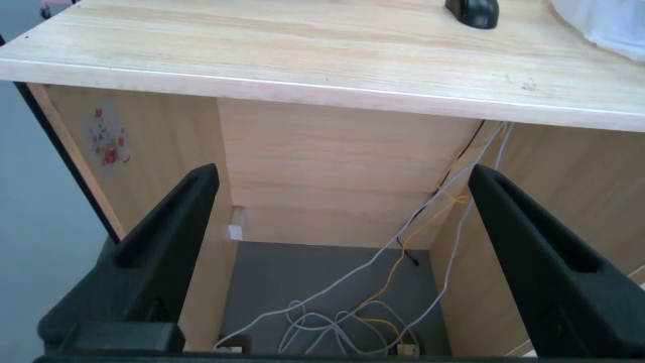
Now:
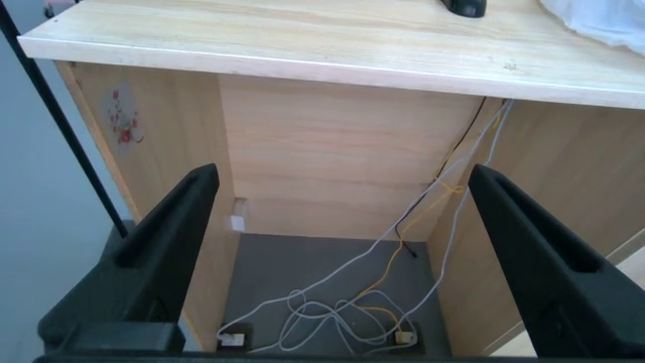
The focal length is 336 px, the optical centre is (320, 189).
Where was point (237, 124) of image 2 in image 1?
[234, 132]
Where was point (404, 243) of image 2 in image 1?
[406, 251]
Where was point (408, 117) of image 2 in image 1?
[411, 125]
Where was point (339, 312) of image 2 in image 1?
[339, 323]
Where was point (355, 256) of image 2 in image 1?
[356, 265]
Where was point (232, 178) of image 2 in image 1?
[229, 186]
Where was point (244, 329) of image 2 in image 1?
[242, 341]
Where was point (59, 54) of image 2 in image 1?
[31, 77]
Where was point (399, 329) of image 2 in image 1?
[401, 341]
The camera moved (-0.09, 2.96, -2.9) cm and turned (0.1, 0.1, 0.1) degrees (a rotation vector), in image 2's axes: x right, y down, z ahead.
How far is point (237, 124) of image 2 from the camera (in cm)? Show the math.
In image 1: (234, 132)
Lens distortion: small
Without the rotation = (234, 132) rotated by (-0.1, -0.1, -0.1) degrees = (233, 133)
Disparity in y = 133 - 124 = 9 px, too small to triangulate
Depth: about 91.8 cm
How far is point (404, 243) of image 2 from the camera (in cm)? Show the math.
In image 1: (406, 251)
Lens distortion: small
Without the rotation = (406, 251) rotated by (-0.1, -0.1, -0.1) degrees = (406, 251)
Disparity in y = 251 - 243 = 8 px, too small to triangulate
Depth: about 129.8 cm
